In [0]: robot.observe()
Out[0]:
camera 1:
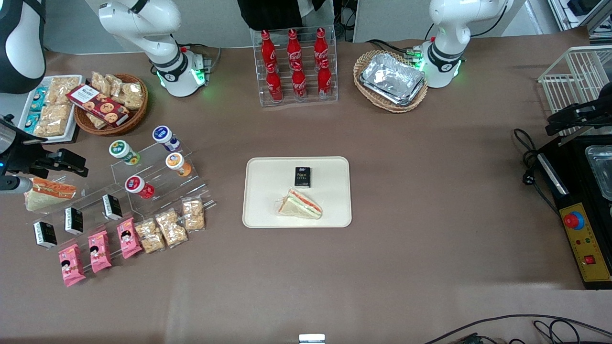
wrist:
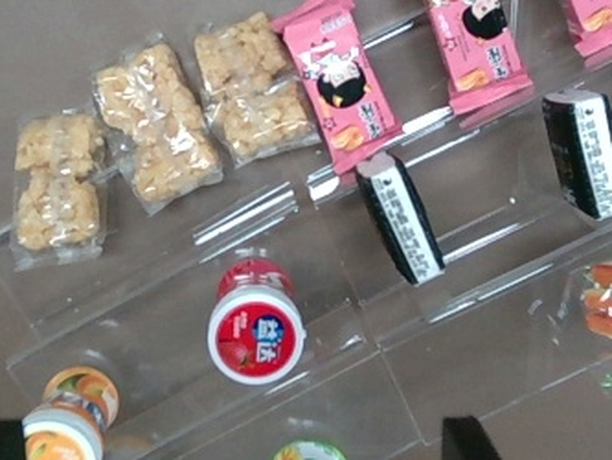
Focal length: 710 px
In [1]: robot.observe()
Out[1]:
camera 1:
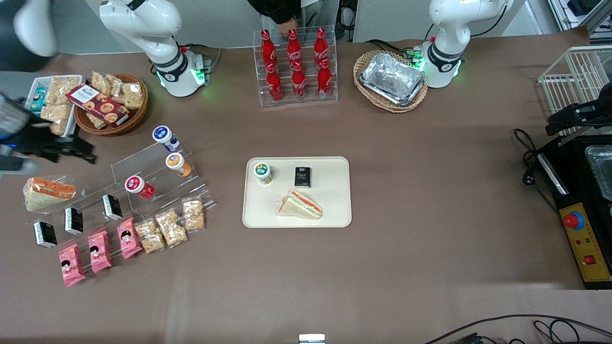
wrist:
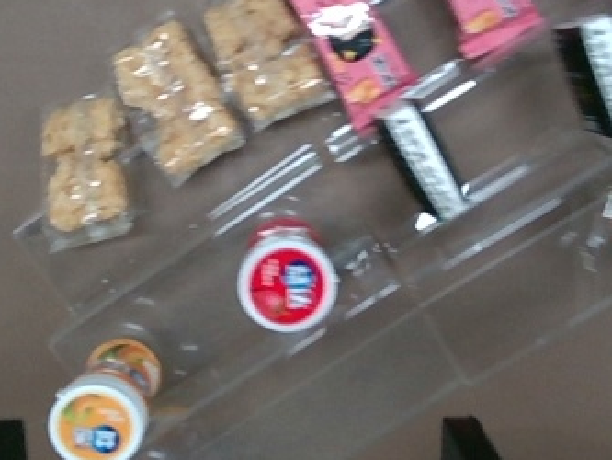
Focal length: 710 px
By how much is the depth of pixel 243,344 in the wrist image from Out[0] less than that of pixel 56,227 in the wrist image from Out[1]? 109 mm
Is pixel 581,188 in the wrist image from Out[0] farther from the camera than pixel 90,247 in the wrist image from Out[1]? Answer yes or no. No
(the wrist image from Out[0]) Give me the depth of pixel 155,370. 581 mm
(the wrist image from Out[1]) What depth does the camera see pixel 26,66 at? 547 mm
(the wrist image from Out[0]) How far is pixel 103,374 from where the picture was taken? 491 mm
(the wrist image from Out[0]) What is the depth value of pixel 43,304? 566 mm
